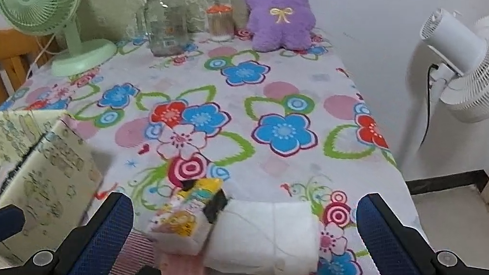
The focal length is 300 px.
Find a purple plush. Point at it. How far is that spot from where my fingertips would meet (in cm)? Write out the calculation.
Where the fingertips would meet: pixel (246, 196), depth ≈ 12.9 cm
Purple plush: pixel (280, 6), depth ≈ 54.3 cm
Forward = object depth - fingertip depth = 54.3 - 12.9 = 41.4 cm
Right of the fingertips ≈ 7.0 cm
Down from the fingertips ≈ -24.4 cm
Total distance = √(forward² + right² + down²) = √(41.4² + 7.0² + (-24.4)²) = 48.6 cm
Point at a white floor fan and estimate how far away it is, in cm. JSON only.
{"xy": [472, 64], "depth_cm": 51.7}
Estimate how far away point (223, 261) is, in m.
0.21
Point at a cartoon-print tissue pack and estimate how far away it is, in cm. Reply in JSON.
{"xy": [184, 213], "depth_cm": 22.1}
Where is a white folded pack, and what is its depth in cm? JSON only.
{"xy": [266, 237], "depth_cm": 21.8}
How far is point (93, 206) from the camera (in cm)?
27.8
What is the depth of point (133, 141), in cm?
36.6
